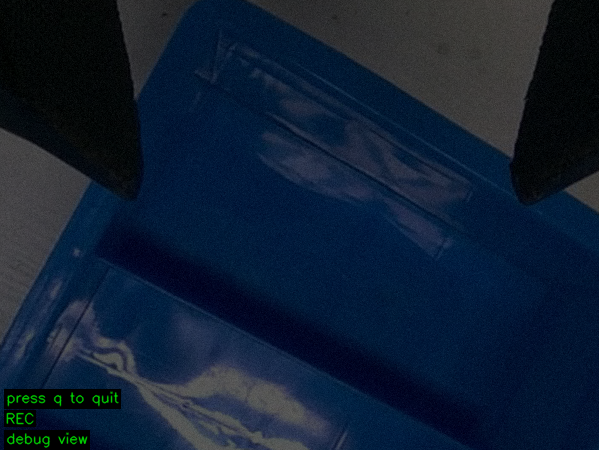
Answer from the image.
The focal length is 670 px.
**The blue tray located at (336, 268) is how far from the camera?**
28.9 cm

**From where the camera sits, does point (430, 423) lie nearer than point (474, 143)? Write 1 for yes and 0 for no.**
0

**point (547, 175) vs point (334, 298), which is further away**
Point (334, 298)

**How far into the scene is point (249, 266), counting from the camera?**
28.3 cm

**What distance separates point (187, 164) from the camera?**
28.0 cm

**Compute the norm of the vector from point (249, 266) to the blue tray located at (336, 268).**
3.8 cm

